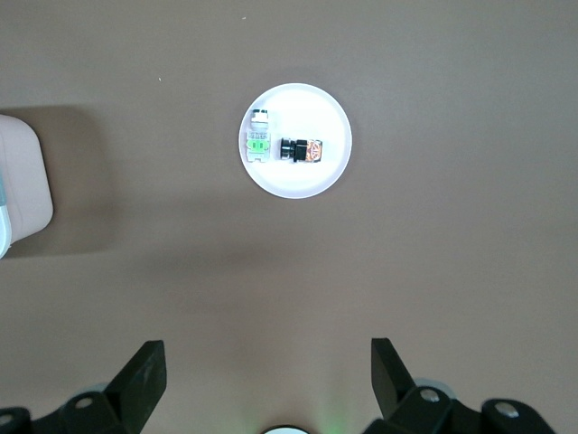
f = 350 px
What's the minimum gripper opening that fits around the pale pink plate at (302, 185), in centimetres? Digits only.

18

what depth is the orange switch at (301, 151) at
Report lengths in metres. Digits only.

0.56

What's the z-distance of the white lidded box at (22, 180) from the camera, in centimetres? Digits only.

52

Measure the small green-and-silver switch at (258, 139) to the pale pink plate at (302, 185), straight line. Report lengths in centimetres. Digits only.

11

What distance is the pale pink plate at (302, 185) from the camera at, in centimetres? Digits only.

59

